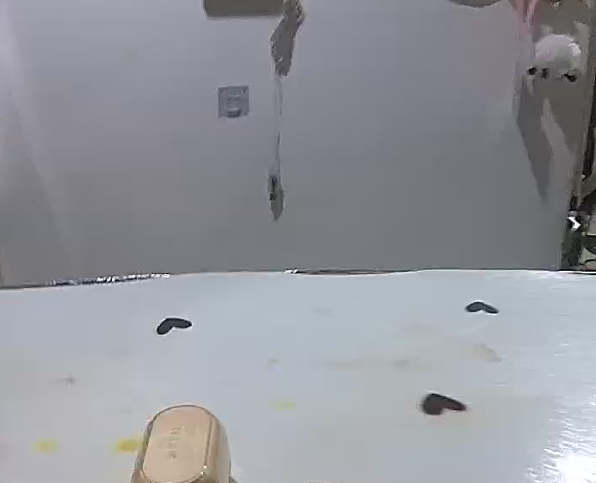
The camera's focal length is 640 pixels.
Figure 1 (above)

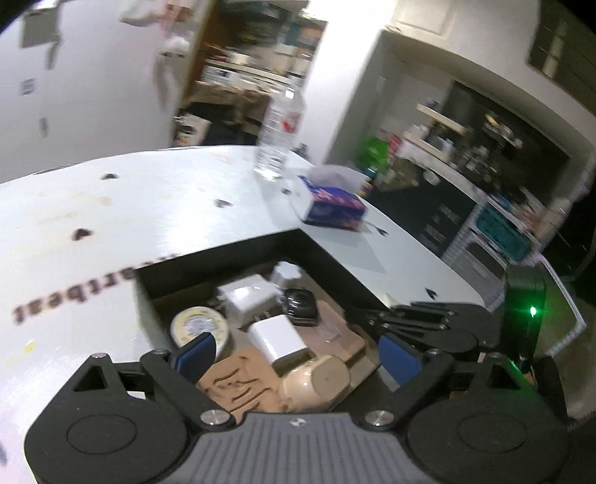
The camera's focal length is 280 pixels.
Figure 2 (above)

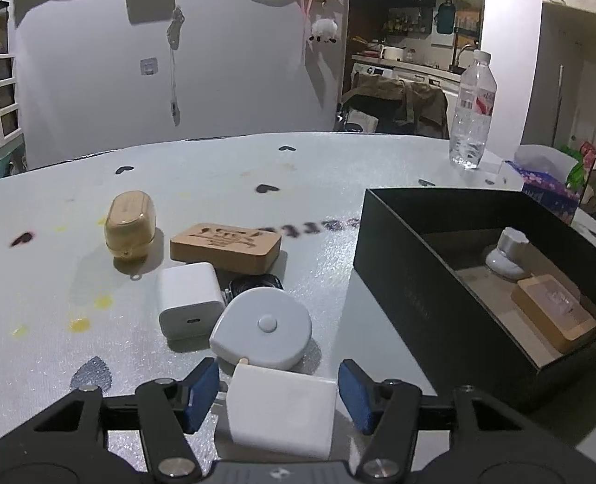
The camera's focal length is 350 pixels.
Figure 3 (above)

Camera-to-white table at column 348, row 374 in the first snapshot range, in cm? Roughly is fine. About 41 centimetres
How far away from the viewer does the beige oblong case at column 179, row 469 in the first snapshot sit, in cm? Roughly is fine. About 25 centimetres
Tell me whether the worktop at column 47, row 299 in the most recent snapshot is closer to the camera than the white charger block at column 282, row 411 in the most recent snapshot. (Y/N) N
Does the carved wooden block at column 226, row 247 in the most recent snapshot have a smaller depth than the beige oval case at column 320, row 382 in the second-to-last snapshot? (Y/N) N
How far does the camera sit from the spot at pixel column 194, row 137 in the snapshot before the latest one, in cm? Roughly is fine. About 100 centimetres
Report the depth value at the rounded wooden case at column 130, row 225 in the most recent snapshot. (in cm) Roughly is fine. About 25 centimetres
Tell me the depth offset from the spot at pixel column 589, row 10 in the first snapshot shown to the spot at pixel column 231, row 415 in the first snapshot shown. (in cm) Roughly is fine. About -71 centimetres
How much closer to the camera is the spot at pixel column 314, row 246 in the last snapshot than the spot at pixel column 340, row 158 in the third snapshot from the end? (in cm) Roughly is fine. 85 centimetres
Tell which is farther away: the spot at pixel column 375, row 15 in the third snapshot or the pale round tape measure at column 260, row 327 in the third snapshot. The spot at pixel column 375, row 15 in the third snapshot
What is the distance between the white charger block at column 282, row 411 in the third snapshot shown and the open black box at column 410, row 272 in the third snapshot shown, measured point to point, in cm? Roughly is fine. About 11 centimetres
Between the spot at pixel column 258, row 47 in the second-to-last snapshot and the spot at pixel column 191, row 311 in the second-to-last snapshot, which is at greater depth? The spot at pixel column 258, row 47 in the second-to-last snapshot
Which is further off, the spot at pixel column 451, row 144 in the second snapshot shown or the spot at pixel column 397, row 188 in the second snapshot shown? The spot at pixel column 397, row 188 in the second snapshot shown
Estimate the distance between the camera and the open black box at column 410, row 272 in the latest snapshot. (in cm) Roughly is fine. About 20 centimetres
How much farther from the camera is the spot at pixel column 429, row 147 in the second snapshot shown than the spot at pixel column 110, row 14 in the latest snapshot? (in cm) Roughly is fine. 57 centimetres
